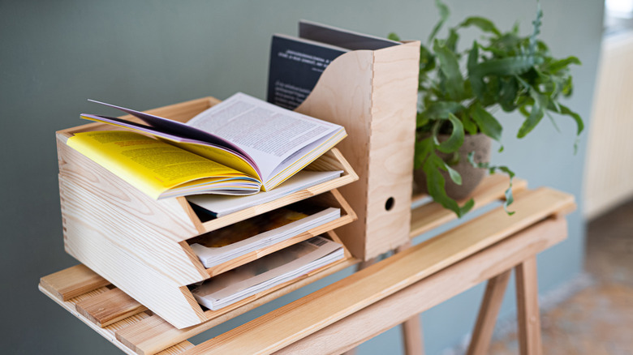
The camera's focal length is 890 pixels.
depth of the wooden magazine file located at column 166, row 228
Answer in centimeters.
Approximately 111.0 centimeters.
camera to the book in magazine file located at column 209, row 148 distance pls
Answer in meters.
Approximately 1.173 meters.
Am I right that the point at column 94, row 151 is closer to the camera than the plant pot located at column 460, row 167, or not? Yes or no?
Yes.
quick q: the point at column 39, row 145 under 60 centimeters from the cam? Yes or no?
No.
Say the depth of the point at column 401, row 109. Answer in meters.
Approximately 1.319 meters.
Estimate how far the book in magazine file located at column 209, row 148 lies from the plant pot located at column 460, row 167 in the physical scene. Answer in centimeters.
Approximately 51.9 centimeters.
